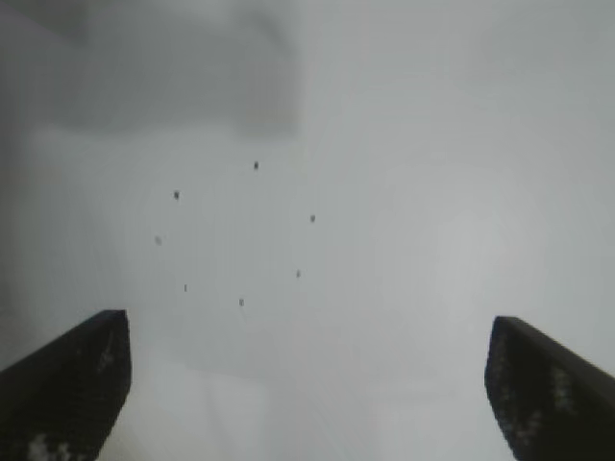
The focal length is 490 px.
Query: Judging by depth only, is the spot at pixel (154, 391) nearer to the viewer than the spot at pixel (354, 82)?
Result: no
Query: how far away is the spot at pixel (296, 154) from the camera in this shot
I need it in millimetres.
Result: around 273 millimeters
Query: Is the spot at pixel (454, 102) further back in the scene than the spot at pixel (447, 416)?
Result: no
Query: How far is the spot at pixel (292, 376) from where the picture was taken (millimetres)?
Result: around 311 millimeters
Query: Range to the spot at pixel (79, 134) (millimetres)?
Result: around 273 millimeters
